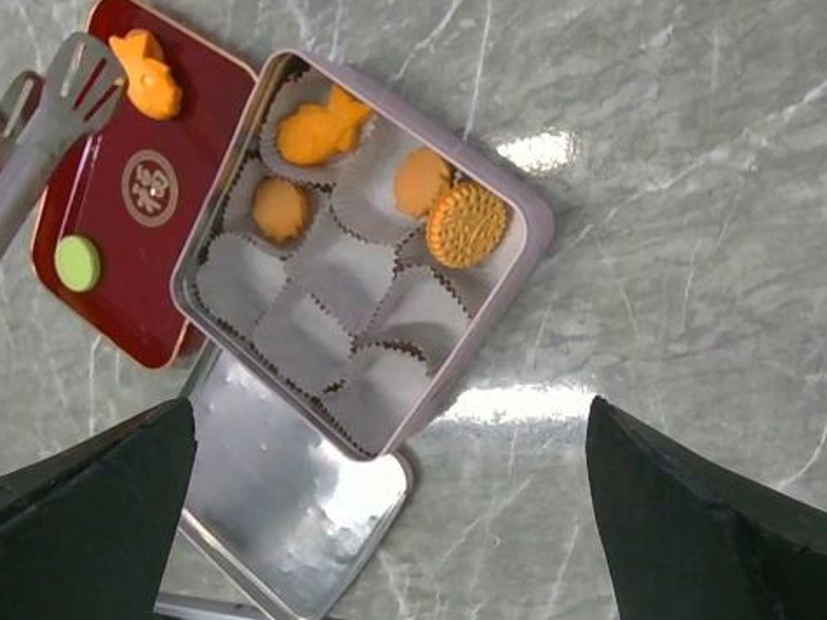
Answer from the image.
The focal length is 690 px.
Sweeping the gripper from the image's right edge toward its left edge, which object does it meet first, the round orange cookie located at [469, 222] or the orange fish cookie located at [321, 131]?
The round orange cookie
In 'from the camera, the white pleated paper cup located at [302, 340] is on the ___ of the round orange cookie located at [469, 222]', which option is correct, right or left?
Left
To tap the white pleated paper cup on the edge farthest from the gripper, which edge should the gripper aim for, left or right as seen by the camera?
Left
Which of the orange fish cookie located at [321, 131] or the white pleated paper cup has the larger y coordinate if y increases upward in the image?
The orange fish cookie
